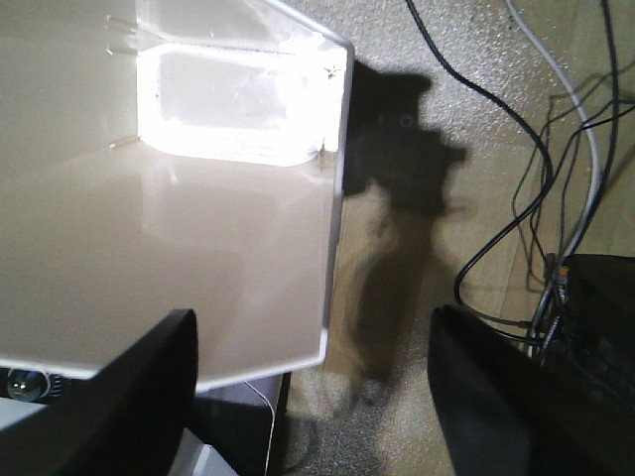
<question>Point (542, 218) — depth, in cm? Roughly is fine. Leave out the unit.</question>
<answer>69</answer>
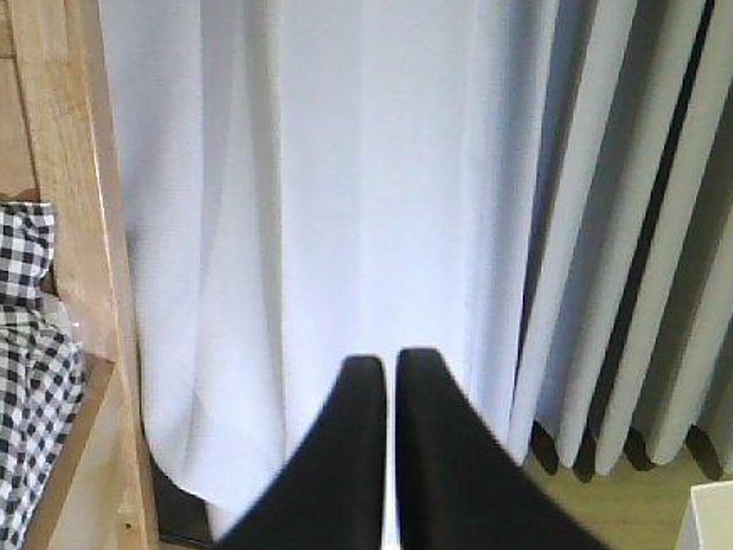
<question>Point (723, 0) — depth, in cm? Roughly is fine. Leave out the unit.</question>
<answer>92</answer>
